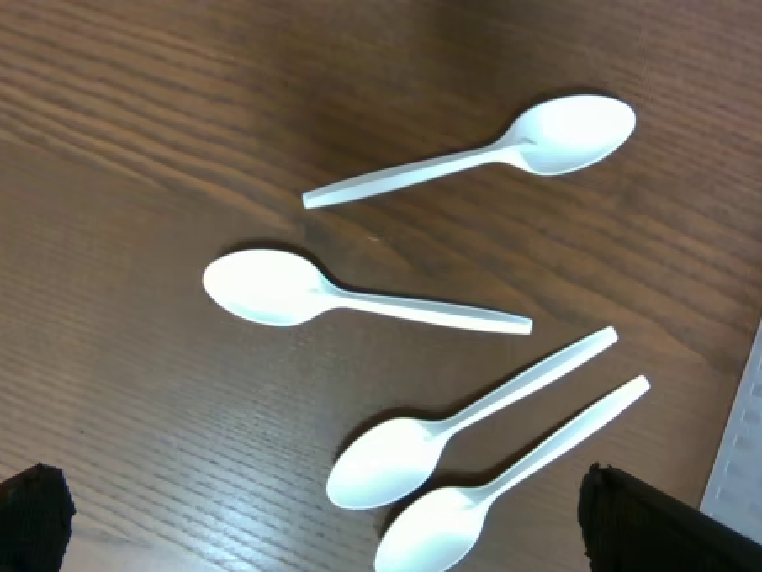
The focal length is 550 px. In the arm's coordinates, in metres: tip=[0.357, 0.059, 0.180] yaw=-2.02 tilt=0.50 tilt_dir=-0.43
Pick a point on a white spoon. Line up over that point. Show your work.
White spoon: pixel (428, 540)
Spot straight below the gripper: (318, 382)
Offset right in the picture ≈ 0.057 m
Offset up in the picture ≈ -0.079 m
Picture right, in the arm's axes = (cos(yaw), sin(yaw)) = (cos(-2.02), sin(-2.02)) = (-0.434, -0.901)
Picture up, in the arm's axes = (-sin(yaw), cos(yaw)) = (0.901, -0.434)
Move = offset right · picture right + offset up · picture up = 0.057 · (-0.434, -0.901) + (-0.079) · (0.901, -0.434) = (-0.096, -0.017) m
Target = tip + move = (0.357, 0.059) + (-0.096, -0.017) = (0.261, 0.042) m
Distance to move = √((-0.096)² + (-0.017)²) = 0.097 m
Lined up before moving (within 0.02 m)? 0.097 ≥ 0.02, so no
